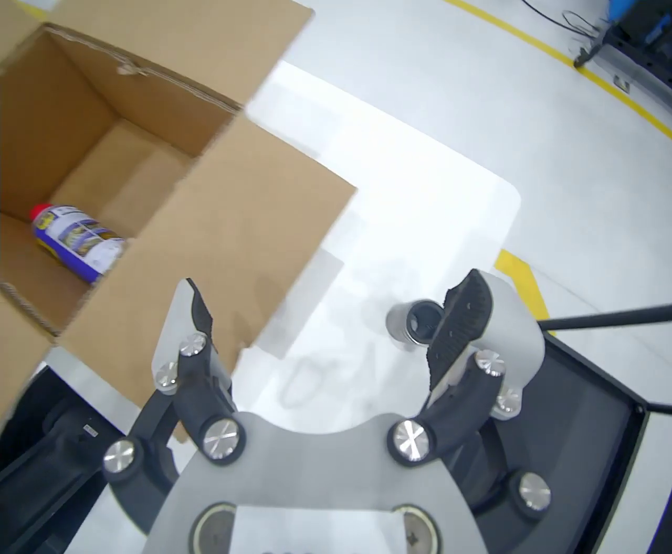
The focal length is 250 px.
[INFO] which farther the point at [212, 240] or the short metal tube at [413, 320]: The short metal tube at [413, 320]
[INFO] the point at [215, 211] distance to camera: 193 mm
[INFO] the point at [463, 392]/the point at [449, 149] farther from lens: The point at [449, 149]
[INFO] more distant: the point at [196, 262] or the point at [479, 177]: The point at [479, 177]
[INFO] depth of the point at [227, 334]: 179 mm
